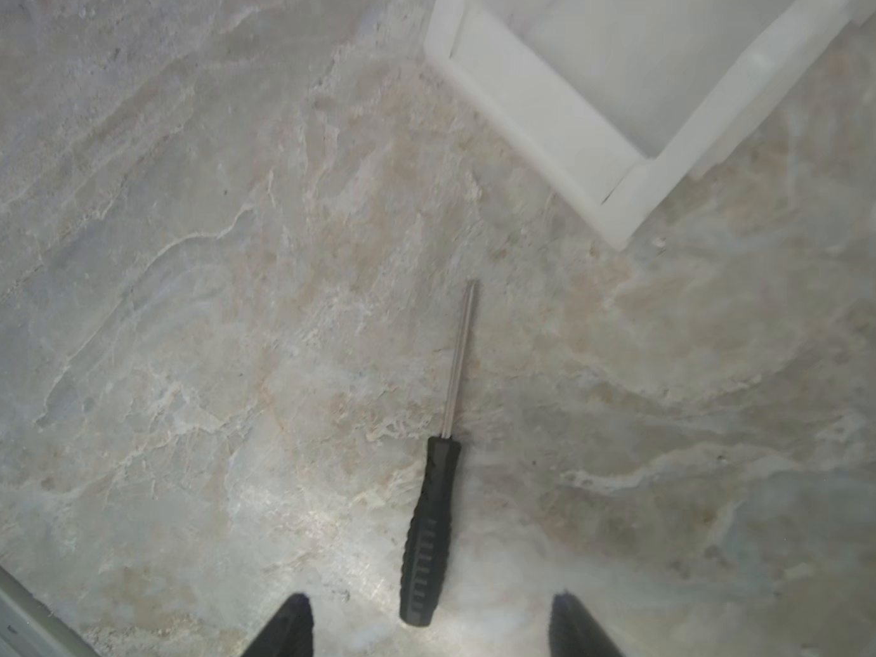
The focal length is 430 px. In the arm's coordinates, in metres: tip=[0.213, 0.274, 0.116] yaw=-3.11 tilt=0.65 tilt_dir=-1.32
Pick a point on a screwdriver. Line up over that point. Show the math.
Screwdriver: at (427, 546)
Spot straight below the gripper: (487, 533)
Gap right in the image ≈ -0.026 m
Gap up in the image ≈ -0.004 m
Image right, in the arm's axes = (cos(yaw), sin(yaw)) = (cos(-3.11), sin(-3.11)) = (-1.000, -0.032)
Image up, in the arm's axes = (-sin(yaw), cos(yaw)) = (0.032, -1.000)
Move = gap right × image right + gap up × image up = -0.026 × (-1.000, -0.032) + (-0.004) × (0.032, -1.000) = (0.026, 0.005) m
Target = tip + move = (0.213, 0.274) + (0.026, 0.005) = (0.239, 0.279) m
Length of the move = √(0.026² + 0.005²) = 0.026 m
Already lined up (within 0.02 m)? 0.026 ≥ 0.02, so no
